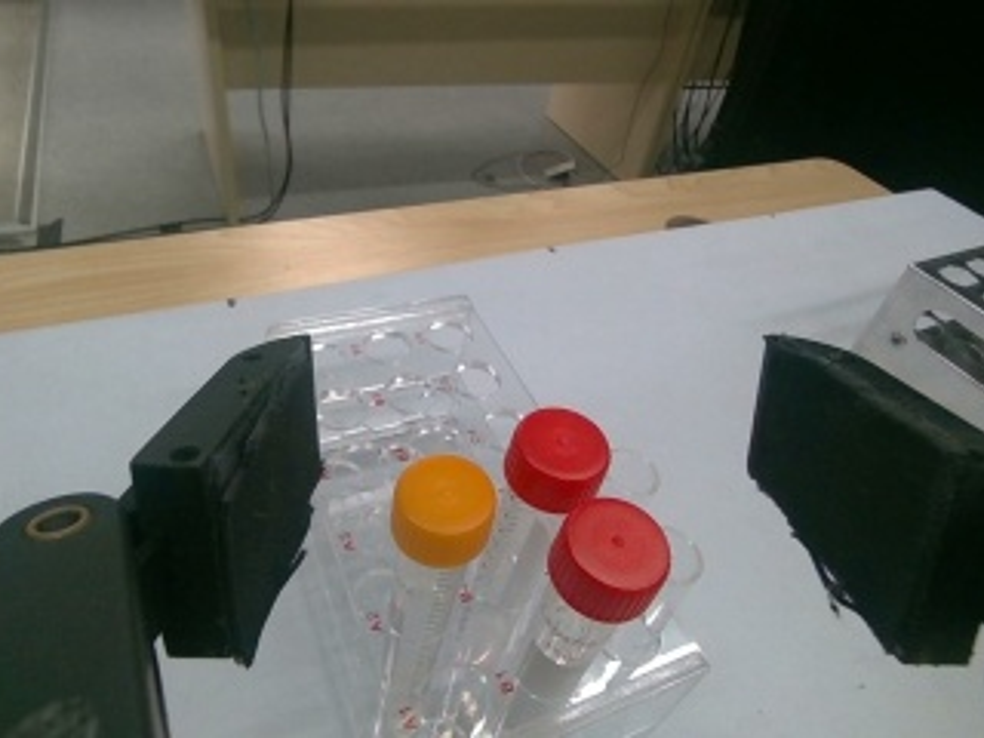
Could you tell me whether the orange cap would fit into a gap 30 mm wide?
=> Yes
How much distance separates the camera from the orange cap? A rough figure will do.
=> 130 mm
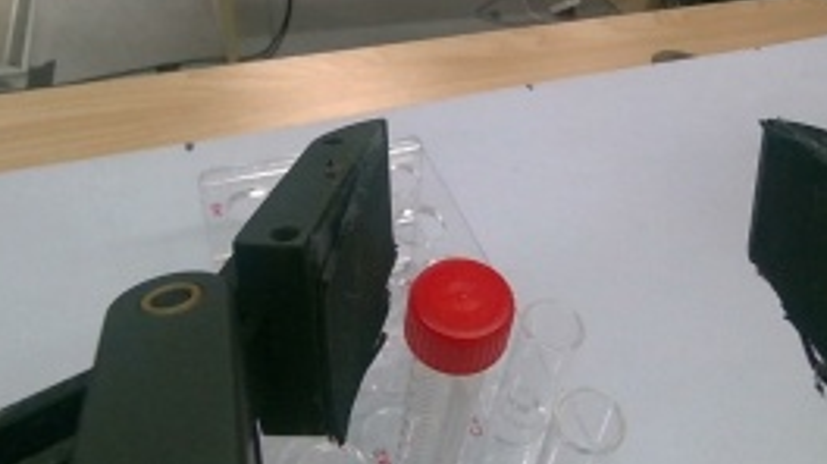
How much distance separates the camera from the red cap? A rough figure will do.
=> 131 mm
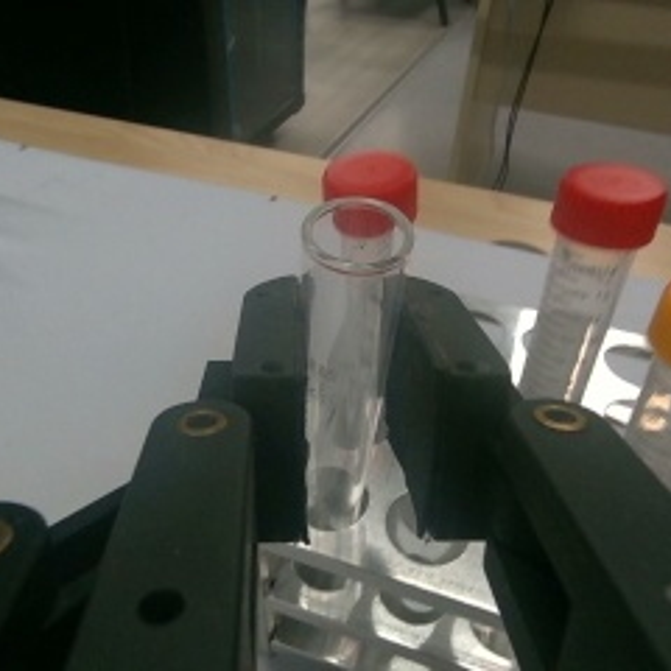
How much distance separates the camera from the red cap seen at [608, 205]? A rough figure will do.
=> 120 mm
